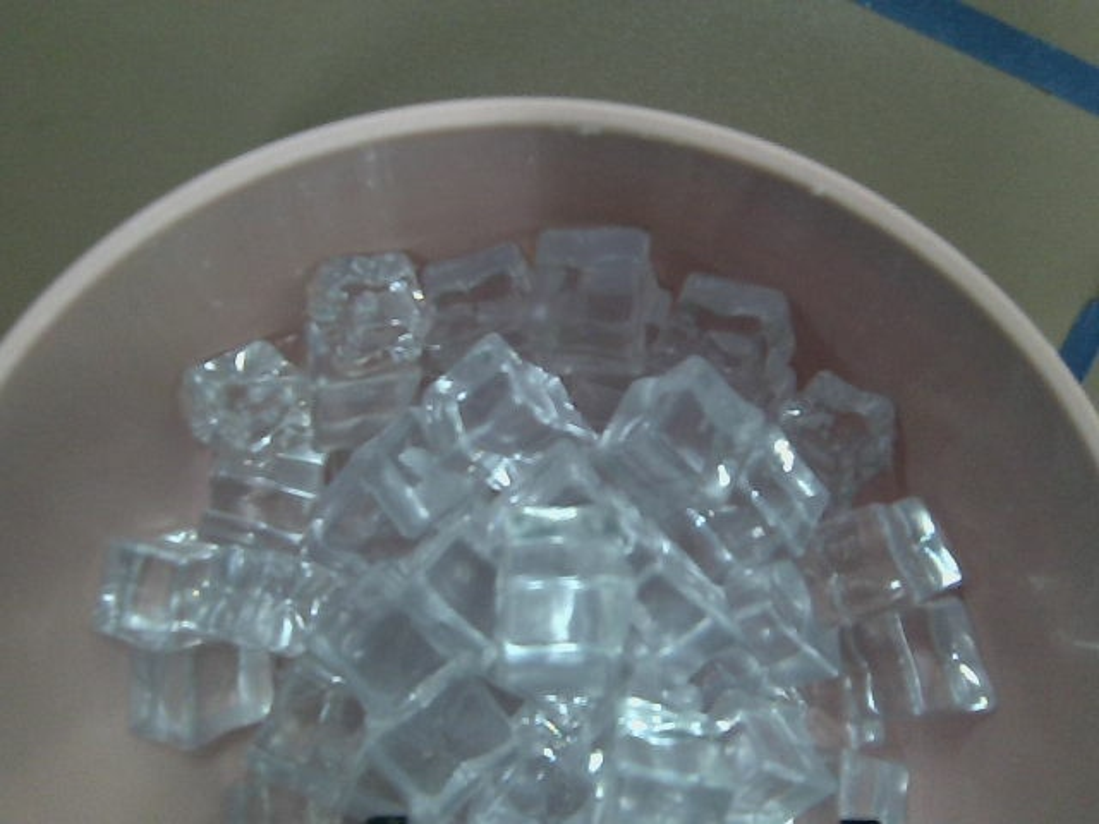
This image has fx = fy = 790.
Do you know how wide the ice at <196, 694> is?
0.028 meters
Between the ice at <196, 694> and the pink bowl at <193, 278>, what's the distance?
0.095 meters
